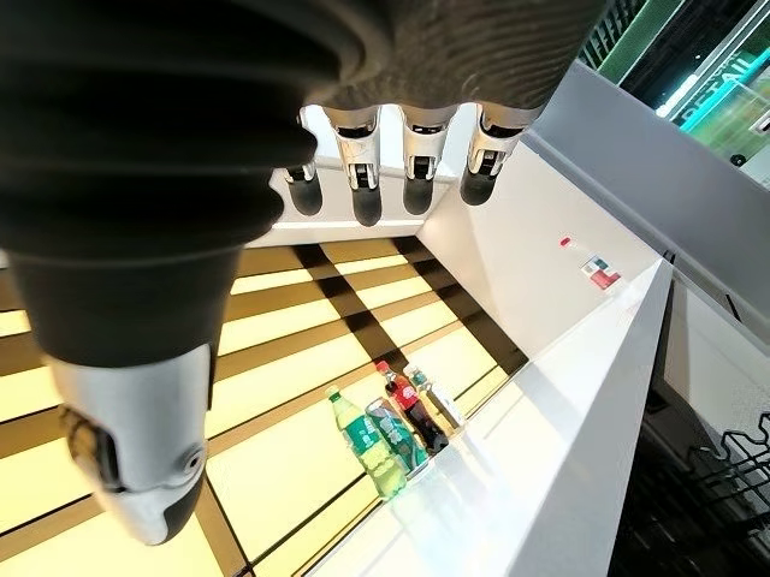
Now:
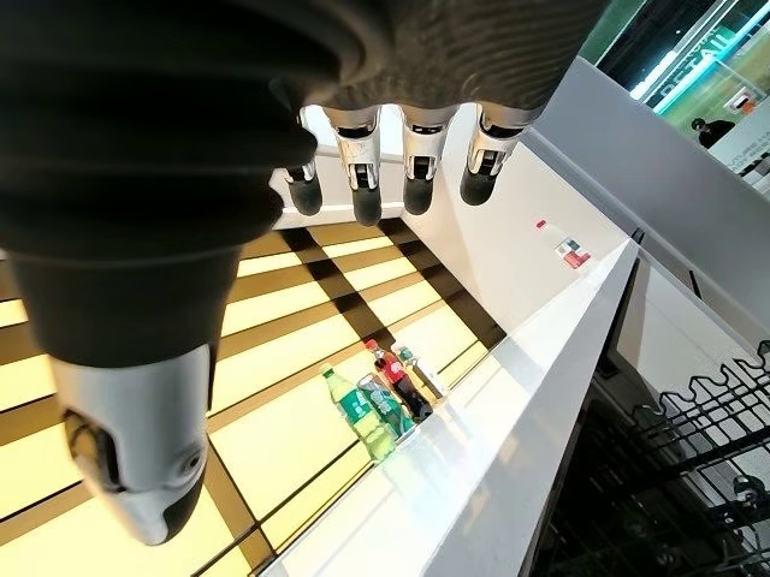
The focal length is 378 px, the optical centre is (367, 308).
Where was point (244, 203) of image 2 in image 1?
on the gripper
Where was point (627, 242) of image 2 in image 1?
[659, 261]
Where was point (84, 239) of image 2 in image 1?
on the gripper
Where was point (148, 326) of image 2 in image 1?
on the gripper
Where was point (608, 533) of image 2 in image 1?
out of view
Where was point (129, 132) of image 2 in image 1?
on the gripper
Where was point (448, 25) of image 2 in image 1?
on the gripper
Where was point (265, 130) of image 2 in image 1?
on the gripper
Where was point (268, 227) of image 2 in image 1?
on the gripper
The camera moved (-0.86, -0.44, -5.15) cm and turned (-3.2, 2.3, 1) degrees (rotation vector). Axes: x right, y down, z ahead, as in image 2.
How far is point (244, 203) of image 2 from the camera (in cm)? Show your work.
In image 1: it moves with the camera, so can't triangulate
Estimated depth ≈ 6.6 cm
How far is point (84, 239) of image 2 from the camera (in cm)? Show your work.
In image 1: it moves with the camera, so can't triangulate
Estimated depth ≈ 5.3 cm
